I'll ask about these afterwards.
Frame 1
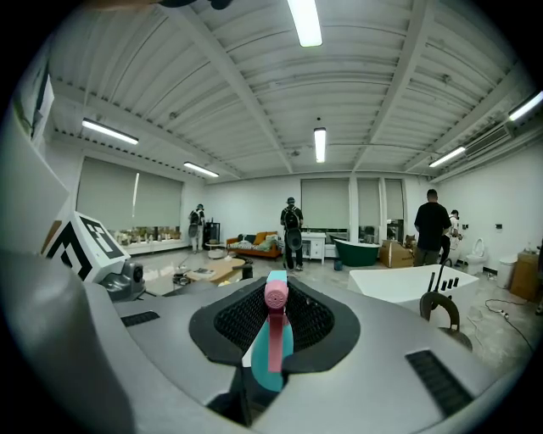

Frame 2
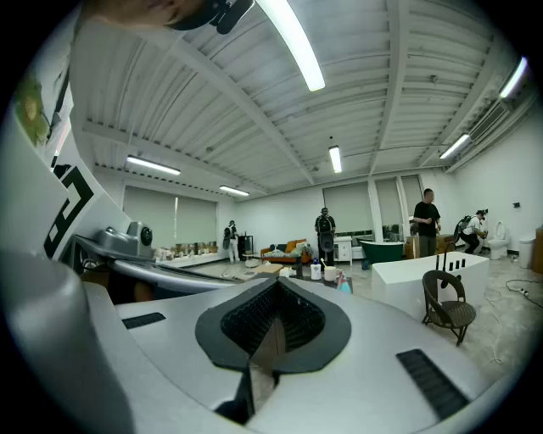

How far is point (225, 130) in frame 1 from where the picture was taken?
6.7 ft

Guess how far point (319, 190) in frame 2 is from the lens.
13.6 ft

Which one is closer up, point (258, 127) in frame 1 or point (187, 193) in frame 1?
point (258, 127) in frame 1

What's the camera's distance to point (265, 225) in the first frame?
13.1 ft

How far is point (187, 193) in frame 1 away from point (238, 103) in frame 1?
12.5 ft

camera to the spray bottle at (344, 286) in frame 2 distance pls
1.6 ft

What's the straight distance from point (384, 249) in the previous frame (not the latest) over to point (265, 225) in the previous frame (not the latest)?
11.1 ft

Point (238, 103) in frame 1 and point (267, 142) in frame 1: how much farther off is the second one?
3.4 ft

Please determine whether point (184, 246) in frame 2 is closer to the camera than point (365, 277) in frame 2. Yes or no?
no

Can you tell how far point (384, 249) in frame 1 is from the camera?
8.5 ft

